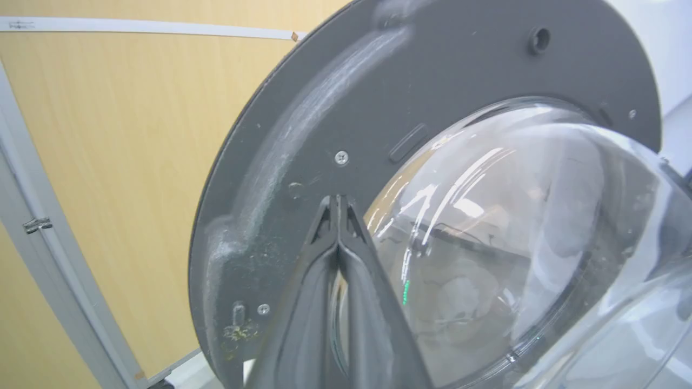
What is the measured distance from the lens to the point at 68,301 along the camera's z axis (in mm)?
476

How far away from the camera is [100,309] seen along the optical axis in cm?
51.1

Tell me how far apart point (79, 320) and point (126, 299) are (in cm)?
8.3

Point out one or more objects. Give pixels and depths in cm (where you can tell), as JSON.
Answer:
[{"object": "pale grey frame strip", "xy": [75, 281], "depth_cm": 47.9}, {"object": "wood-look wall panel", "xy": [107, 135], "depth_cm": 46.6}, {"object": "clear glass bowl", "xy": [513, 242]}]

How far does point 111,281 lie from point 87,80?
15.07 inches

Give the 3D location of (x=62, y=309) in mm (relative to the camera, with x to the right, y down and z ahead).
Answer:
(-531, 233, 472)

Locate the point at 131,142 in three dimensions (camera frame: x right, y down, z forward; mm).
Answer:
(-400, -86, 493)

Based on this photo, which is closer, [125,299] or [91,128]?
[91,128]

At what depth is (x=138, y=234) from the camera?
0.536 meters

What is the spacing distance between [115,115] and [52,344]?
456 mm

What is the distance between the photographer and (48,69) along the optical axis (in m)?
0.390

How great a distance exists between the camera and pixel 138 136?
19.63 inches

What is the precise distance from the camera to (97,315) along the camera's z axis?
50.8cm

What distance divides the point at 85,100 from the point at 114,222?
22.7 cm

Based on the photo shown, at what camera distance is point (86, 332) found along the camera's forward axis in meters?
0.498

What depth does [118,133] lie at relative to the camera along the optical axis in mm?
475
